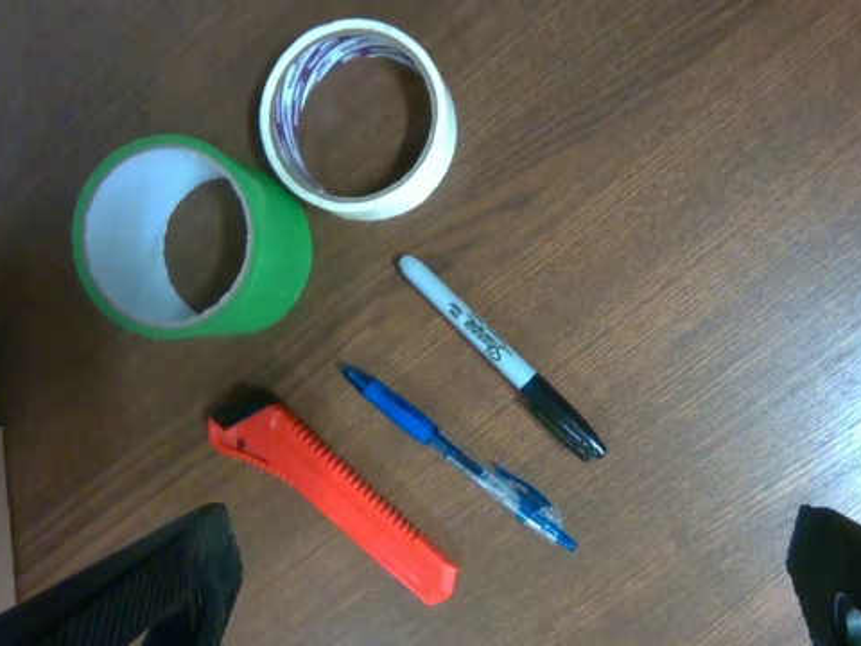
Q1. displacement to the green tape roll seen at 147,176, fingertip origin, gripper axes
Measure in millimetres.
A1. 175 mm to the left; 21 mm up; 201 mm forward

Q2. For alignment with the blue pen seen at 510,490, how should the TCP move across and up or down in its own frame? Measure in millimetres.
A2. 5 mm to the left; 124 mm down

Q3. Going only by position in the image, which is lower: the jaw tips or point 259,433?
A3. the jaw tips

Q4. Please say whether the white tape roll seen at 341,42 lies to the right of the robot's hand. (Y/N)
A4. N

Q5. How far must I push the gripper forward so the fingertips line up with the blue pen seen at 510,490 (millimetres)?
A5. 155 mm

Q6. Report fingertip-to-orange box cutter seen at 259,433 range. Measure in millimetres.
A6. 231 mm

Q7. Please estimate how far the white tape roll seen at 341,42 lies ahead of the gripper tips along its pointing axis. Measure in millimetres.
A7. 236 mm

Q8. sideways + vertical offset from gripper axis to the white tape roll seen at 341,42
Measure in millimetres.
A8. 87 mm to the left; 78 mm up

